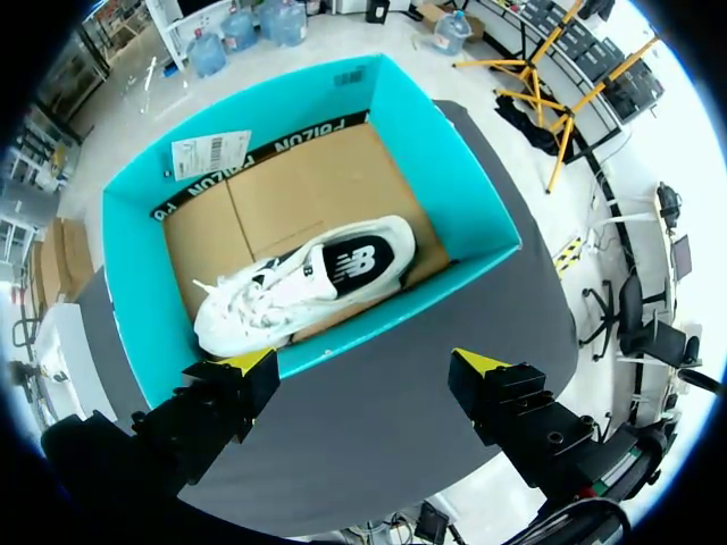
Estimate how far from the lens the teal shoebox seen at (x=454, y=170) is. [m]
Depth: 0.236 m.

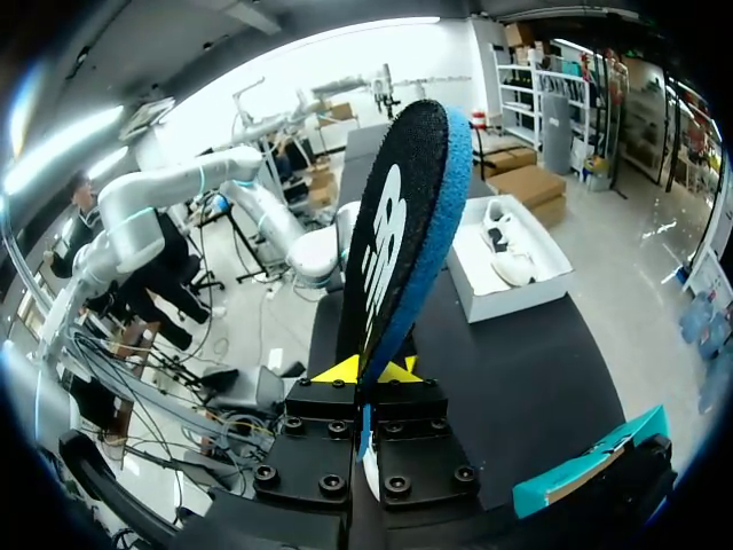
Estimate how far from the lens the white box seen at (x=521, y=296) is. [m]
Depth: 0.468 m.

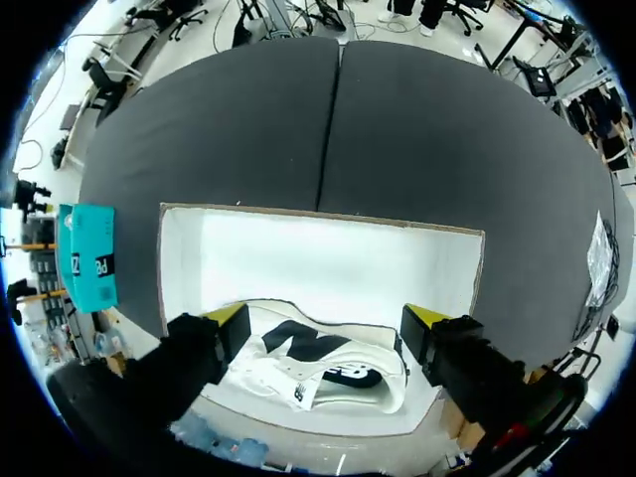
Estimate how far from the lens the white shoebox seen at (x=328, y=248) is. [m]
Depth: 0.283 m.

